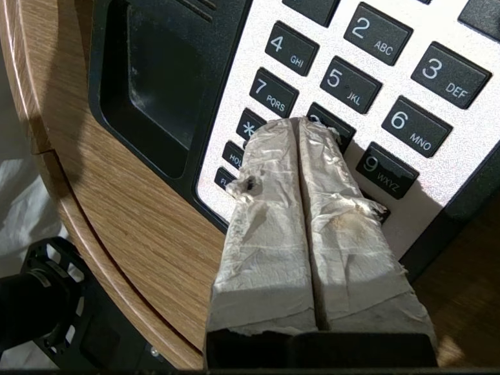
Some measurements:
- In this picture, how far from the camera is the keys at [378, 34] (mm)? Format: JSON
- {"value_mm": 100}
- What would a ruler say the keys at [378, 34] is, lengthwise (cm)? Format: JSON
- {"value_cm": 1.4}
